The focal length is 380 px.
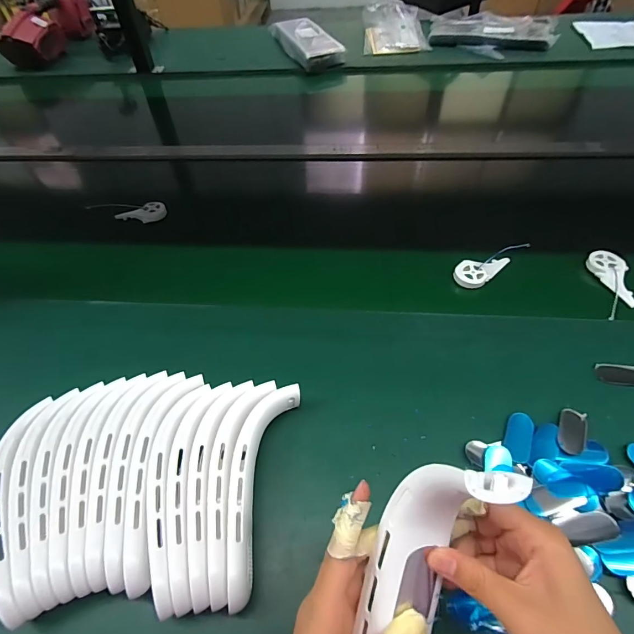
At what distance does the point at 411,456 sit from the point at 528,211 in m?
1.99

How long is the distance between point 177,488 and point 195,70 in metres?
1.18

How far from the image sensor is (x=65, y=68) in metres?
1.12

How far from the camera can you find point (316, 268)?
0.77 m

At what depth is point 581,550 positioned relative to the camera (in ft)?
1.15

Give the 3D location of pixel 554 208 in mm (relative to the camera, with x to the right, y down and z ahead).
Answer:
(1144, -523, 1895)

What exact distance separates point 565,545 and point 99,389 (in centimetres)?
44.0

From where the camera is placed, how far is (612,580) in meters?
0.34

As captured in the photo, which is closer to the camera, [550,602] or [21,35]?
[550,602]

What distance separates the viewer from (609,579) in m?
0.34

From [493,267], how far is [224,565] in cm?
50.4

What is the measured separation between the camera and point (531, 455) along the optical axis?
0.40 metres

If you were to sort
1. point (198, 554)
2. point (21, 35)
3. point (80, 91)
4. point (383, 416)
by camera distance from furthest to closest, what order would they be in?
1. point (80, 91)
2. point (21, 35)
3. point (383, 416)
4. point (198, 554)

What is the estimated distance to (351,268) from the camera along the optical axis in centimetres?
76.6

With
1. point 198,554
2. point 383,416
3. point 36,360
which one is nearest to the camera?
point 198,554

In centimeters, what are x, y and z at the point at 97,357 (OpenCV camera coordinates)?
(-29.3, 5.4, 50.4)

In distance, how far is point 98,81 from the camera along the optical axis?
1.21 m

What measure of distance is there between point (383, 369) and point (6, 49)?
1.39 m

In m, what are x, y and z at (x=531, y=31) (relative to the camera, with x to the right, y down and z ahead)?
(0.563, -0.750, 1.021)

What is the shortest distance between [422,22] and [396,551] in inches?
54.59

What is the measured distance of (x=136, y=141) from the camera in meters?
1.39

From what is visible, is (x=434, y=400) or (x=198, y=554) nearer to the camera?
(x=198, y=554)

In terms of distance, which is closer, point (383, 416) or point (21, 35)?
point (383, 416)
